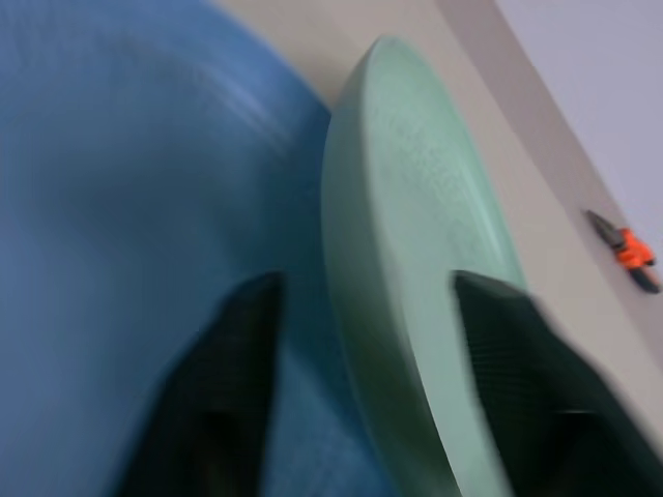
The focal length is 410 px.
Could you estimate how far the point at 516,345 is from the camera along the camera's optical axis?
74 millimetres

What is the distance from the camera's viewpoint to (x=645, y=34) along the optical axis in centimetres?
41.3

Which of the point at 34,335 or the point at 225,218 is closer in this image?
the point at 34,335

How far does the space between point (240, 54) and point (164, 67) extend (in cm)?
2.8

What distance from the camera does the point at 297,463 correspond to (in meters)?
0.10

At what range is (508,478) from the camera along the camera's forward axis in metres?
0.08

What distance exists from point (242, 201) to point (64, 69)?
5.7cm

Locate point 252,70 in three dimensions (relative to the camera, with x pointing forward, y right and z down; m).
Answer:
(0.139, -0.028, -0.062)

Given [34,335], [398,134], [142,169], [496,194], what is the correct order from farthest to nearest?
1. [496,194]
2. [398,134]
3. [142,169]
4. [34,335]

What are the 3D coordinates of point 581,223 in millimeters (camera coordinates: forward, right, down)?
(378, 232, -25)

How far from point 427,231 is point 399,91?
0.219 ft

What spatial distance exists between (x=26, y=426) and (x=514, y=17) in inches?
21.77

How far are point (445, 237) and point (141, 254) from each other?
0.15m

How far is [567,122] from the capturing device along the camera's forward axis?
0.48 meters

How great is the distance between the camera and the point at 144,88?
0.381 ft

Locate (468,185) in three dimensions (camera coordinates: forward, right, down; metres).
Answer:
(0.230, 0.076, -0.036)

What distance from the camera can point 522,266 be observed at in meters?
0.26

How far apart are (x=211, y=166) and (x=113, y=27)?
4.5 cm

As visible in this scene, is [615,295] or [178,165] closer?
[178,165]

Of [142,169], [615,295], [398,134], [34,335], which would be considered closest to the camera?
[34,335]

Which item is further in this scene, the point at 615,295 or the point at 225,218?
the point at 615,295

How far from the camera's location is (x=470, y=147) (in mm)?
238

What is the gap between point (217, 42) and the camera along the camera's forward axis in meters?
0.13
